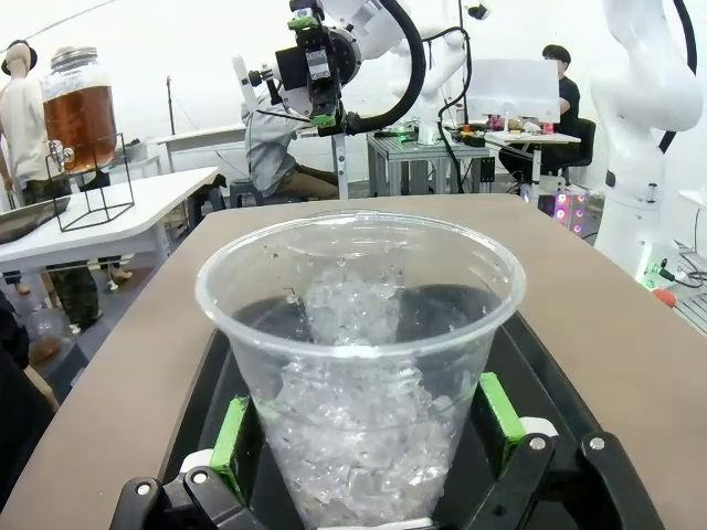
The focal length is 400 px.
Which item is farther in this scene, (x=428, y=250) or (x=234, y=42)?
(x=234, y=42)

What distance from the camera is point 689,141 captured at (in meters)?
1.920

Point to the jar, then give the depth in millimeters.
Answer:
(81, 116), 614 millimeters

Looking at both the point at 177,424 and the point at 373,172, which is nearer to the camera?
the point at 177,424

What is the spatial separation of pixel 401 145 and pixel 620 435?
219.5 cm

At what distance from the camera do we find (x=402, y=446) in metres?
0.094

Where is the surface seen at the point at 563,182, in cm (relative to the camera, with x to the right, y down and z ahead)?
(136.0, -57.9, 231.9)

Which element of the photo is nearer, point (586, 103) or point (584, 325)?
point (584, 325)

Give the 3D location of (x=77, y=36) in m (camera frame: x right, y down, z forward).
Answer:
(-2.986, -2.534, 3.022)

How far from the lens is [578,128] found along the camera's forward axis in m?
2.456

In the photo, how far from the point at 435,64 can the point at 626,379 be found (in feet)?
6.801

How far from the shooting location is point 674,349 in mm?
277

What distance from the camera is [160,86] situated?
3359mm

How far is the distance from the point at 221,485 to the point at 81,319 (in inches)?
97.89

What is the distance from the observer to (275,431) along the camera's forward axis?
0.100 metres

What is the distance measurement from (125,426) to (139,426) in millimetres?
13

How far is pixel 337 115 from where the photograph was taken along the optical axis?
1.255 feet

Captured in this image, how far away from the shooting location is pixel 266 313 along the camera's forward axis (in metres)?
0.127
